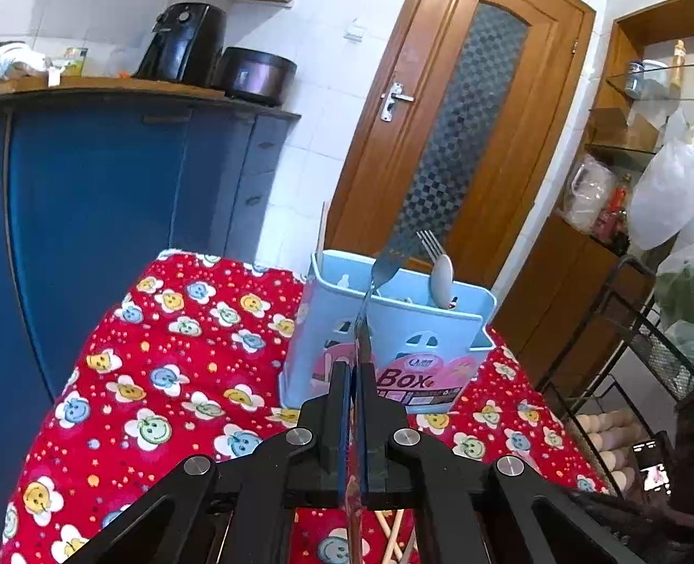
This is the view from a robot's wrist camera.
At what distance from the camera does the metal spoon at <441, 281> appear, in m? Number only.
0.288

At what distance from the camera does point <212, 195> appear, in m? Number only.
0.915

At what distance from the camera does the light blue utensil box at <390, 347> appear, in m? Number only.
0.260

At what distance from the camera does point <293, 131> appear, in m? Number only.
1.358

At what distance from the camera does the red flowered tablecloth at <166, 390> appear, in m? Number only.
0.259

At what distance from the camera does the fork at <431, 243> appear, in m? Number only.
0.320

distance camera the wooden door at <465, 123>
Measure in m. Number only.
1.240

